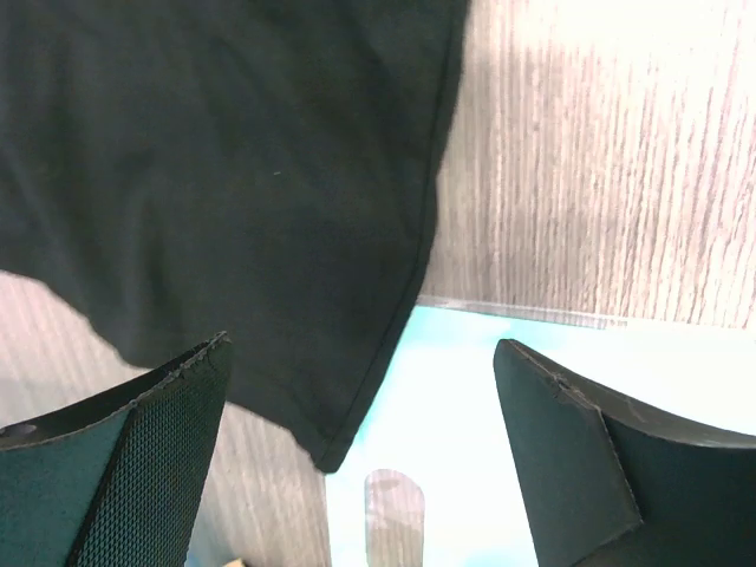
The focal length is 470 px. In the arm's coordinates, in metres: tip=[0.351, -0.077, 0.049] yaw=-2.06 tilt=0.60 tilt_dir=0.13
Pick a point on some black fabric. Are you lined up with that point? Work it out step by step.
Black fabric: at (219, 165)
Going straight down, the gripper lands at: (401, 301)
Gap right in the picture ≈ -0.077 m
Gap up in the picture ≈ 0.047 m
Picture right, in the arm's axes = (cos(yaw), sin(yaw)) = (cos(-2.06), sin(-2.06)) = (-0.470, -0.883)
Picture up, in the arm's axes = (-sin(yaw), cos(yaw)) = (0.883, -0.470)
Move = gap right * picture right + gap up * picture up = -0.077 * (-0.470, -0.883) + 0.047 * (0.883, -0.470) = (0.078, 0.046) m
Goal = tip + move = (0.351, -0.077) + (0.078, 0.046) = (0.429, -0.031) m
Distance to move = sqrt(0.078^2 + 0.046^2) = 0.091 m
Lined up (within 0.02 m)? 0.091 >= 0.02, so no
